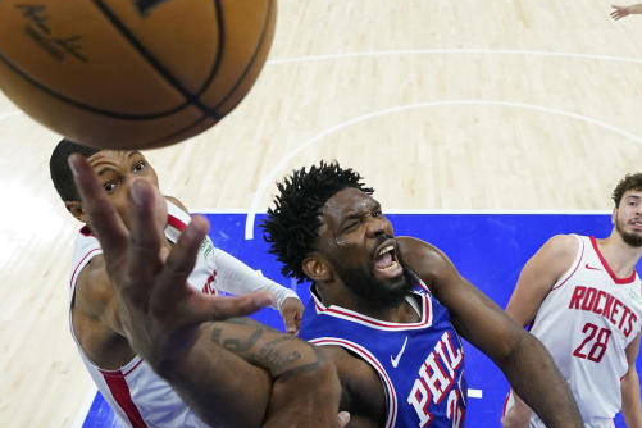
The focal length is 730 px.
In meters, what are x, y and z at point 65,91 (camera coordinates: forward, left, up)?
(1.48, 0.50, 0.24)

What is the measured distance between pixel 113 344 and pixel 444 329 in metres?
0.99

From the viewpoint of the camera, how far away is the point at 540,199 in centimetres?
549

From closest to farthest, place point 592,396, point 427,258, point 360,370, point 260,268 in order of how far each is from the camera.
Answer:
point 360,370
point 427,258
point 592,396
point 260,268

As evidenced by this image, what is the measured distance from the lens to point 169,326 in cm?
121

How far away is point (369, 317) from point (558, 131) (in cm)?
469

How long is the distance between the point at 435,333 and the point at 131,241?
1301mm

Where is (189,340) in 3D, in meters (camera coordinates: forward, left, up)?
(1.24, 0.22, -0.21)

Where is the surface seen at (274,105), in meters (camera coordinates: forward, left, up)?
(6.97, 0.42, 1.02)

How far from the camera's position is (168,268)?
117 centimetres

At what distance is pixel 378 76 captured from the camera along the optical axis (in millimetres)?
7427

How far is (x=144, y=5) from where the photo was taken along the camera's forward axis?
1.41 meters

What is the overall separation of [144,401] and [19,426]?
6.88ft

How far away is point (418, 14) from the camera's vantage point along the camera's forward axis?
8.77 m

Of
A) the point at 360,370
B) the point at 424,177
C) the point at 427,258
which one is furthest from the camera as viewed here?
the point at 424,177

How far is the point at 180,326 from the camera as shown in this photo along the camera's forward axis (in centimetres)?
121

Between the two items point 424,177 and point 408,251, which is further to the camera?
point 424,177

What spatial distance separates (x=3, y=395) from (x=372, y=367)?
2990 mm

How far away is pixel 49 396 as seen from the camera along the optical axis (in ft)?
13.8

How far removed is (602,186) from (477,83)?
2034 mm

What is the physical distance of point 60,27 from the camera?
141 centimetres

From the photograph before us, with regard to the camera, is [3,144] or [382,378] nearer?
[382,378]

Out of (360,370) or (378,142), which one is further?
(378,142)
